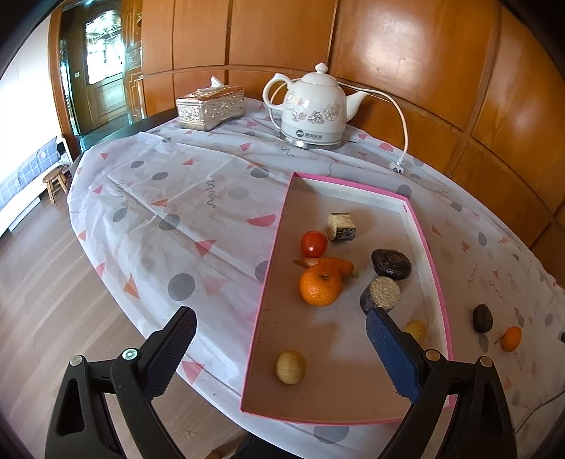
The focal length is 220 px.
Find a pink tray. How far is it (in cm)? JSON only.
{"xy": [346, 386], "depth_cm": 15.3}
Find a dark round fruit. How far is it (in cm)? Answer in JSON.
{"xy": [391, 263], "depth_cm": 21.0}
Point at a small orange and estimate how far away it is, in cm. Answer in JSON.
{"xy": [320, 281], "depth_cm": 18.3}
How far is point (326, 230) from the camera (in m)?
0.27
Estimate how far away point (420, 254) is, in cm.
24.3
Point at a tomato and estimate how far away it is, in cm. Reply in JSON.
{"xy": [314, 243], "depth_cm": 22.8}
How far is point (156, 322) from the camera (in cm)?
19.8
